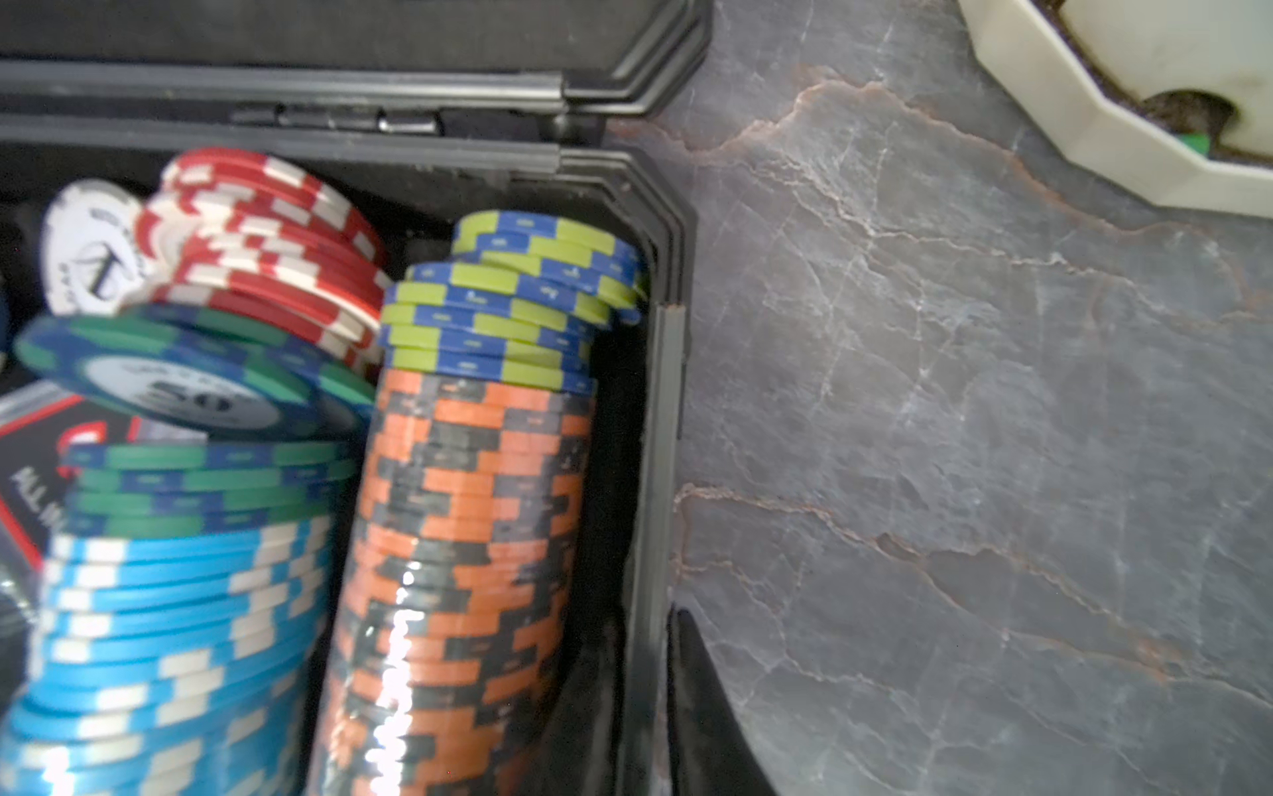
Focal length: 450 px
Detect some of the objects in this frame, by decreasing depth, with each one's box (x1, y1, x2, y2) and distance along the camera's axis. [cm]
- red poker chip: [169, 147, 385, 265]; 8.8 cm
- red poker chip: [182, 250, 383, 330]; 8.5 cm
- red poker chip: [185, 225, 394, 291]; 8.5 cm
- red poker chip: [172, 263, 375, 349]; 8.3 cm
- orange poker chip: [368, 436, 587, 476]; 8.1 cm
- red poker chip: [145, 284, 375, 379]; 7.9 cm
- green blue poker chip: [405, 262, 610, 330]; 7.9 cm
- green blue poker chip: [15, 316, 323, 439]; 7.5 cm
- green blue poker chip: [378, 324, 589, 374]; 7.5 cm
- orange poker chip: [381, 369, 595, 416]; 7.1 cm
- orange poker chip: [371, 413, 587, 455]; 7.0 cm
- orange poker chip: [364, 450, 583, 498]; 6.9 cm
- green blue poker chip: [77, 459, 358, 493]; 6.5 cm
- green blue poker chip: [65, 482, 343, 517]; 6.4 cm

